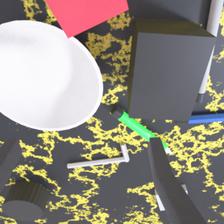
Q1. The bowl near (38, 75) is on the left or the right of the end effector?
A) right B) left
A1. B

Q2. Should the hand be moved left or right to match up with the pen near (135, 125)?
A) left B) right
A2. B

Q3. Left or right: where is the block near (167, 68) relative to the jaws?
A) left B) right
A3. B

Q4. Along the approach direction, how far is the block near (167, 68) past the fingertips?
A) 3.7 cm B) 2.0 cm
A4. A

